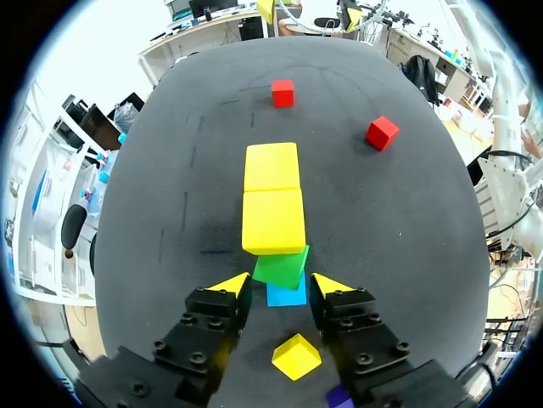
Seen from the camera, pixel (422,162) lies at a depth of 0.194 metres.
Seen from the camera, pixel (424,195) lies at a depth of 0.177 metres.
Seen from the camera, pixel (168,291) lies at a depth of 0.158 metres.
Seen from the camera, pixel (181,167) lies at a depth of 0.212 metres.
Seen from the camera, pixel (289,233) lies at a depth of 0.084 metres.
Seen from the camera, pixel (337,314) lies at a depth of 0.069 metres.
